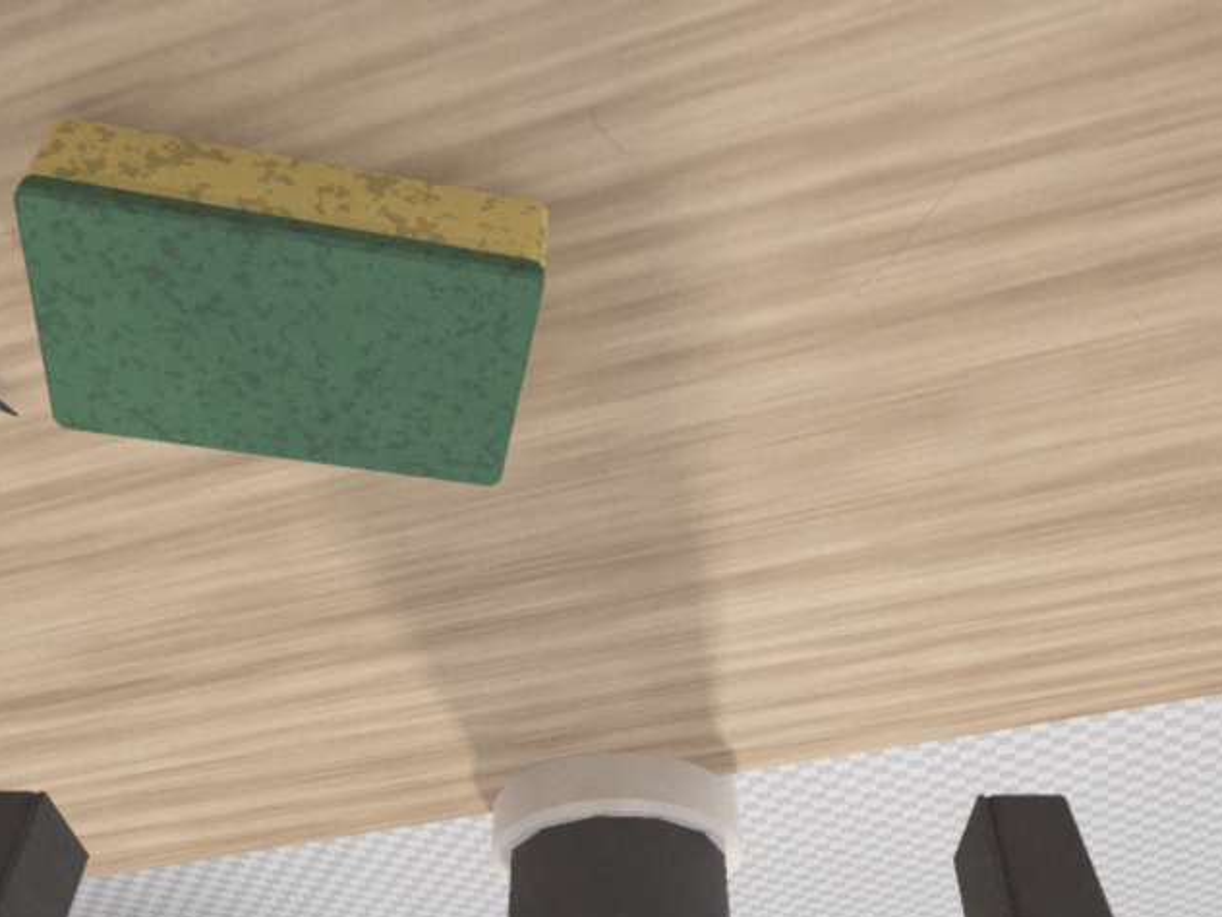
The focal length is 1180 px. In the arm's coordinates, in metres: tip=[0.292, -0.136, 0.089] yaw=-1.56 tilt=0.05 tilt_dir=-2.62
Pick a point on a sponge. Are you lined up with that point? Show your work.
Sponge: pixel (279, 302)
Going straight down, the gripper lands at: (551, 97)
Error right in the picture ≈ -0.052 m
Error up in the picture ≈ -0.026 m
Picture right, in the arm's axes = (cos(yaw), sin(yaw)) = (cos(-1.56), sin(-1.56)) = (0.011, -1.000)
Picture up, in the arm's axes = (-sin(yaw), cos(yaw)) = (1.000, 0.011)
Move = error right × picture right + error up × picture up = -0.052 × (0.011, -1.000) + (-0.026) × (1.000, 0.011) = (-0.027, 0.052) m
New position = tip + move = (0.292, -0.136) + (-0.027, 0.052) = (0.265, -0.084) m
Length of the move = √((-0.027)² + 0.052²) = 0.059 m
Lined up (within 0.02 m)? 0.059 ≥ 0.02, so no
